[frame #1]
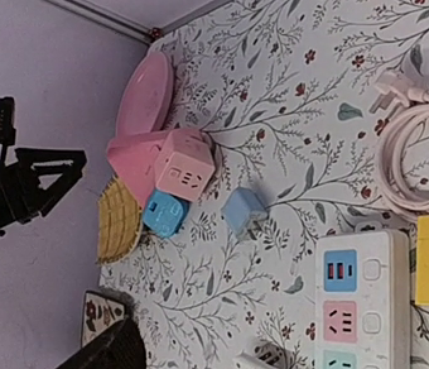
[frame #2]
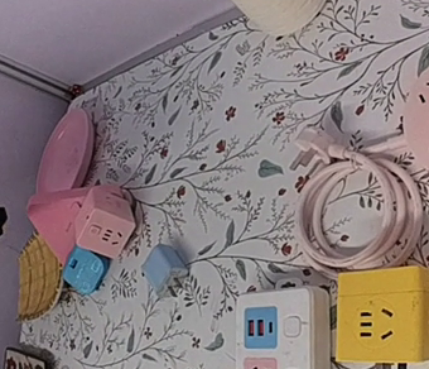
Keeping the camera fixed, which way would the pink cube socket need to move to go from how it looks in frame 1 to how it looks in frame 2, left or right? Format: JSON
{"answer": "left"}
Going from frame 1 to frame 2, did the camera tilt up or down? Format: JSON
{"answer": "up"}
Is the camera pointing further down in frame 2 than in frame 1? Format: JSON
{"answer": "no"}
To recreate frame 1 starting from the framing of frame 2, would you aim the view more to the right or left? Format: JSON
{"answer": "left"}
